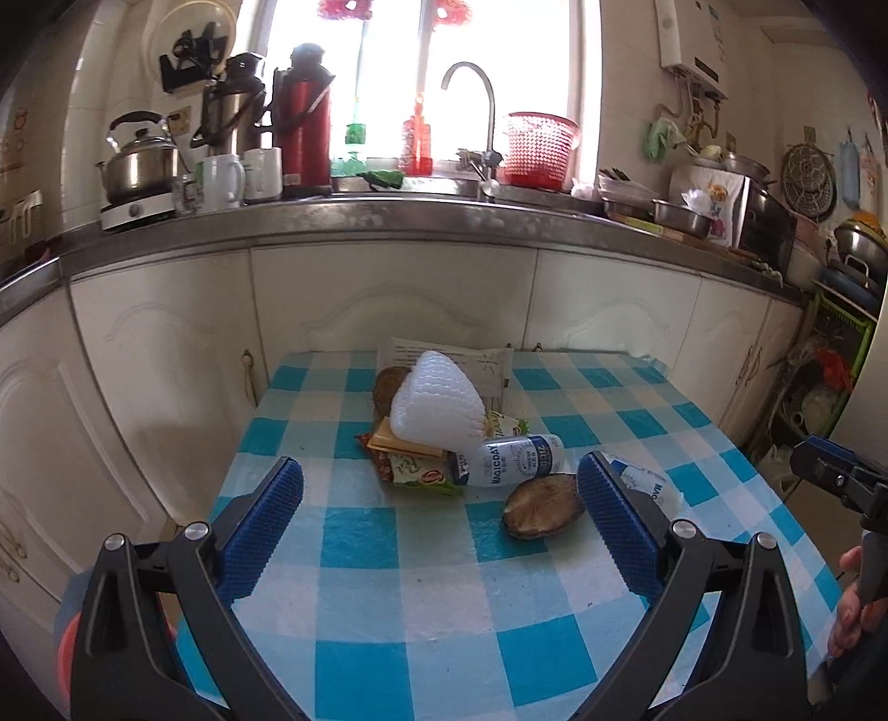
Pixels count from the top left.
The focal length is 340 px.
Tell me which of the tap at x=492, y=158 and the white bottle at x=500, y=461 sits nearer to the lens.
The white bottle.
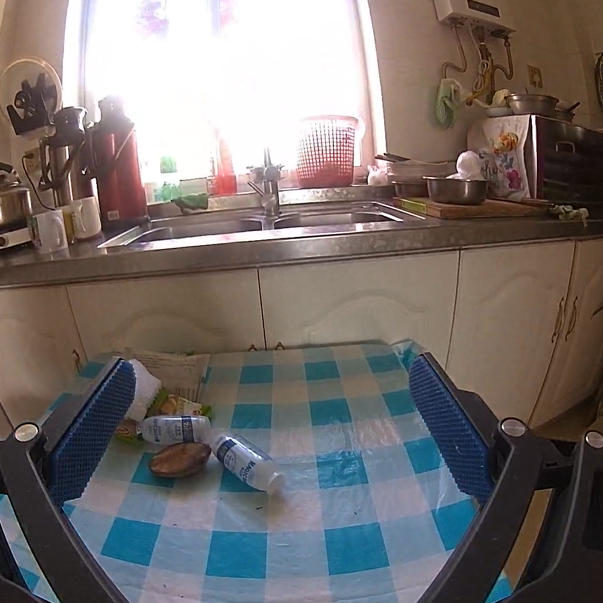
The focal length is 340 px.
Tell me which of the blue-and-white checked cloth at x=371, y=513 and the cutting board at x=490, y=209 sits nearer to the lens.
The blue-and-white checked cloth.
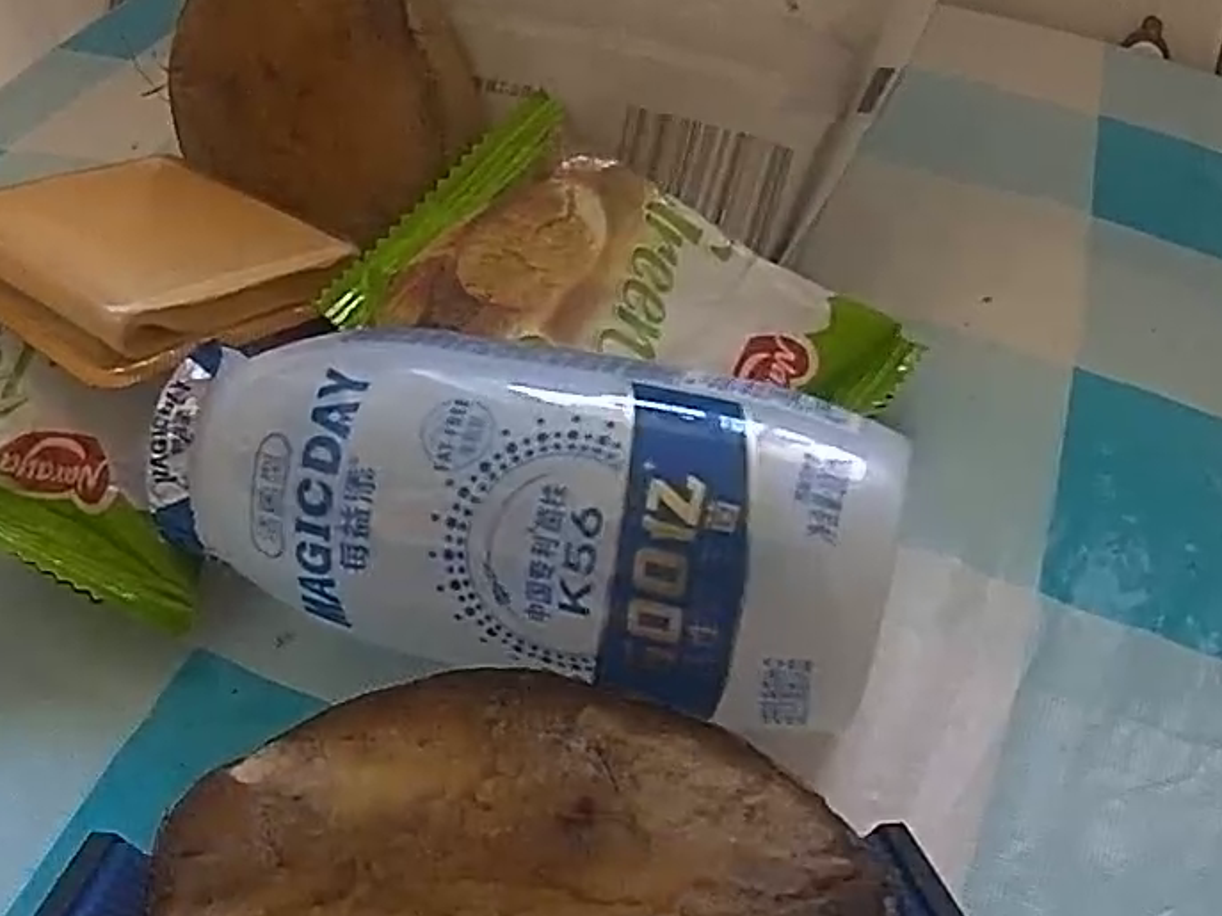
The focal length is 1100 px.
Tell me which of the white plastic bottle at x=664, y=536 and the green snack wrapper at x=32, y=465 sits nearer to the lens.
The white plastic bottle.
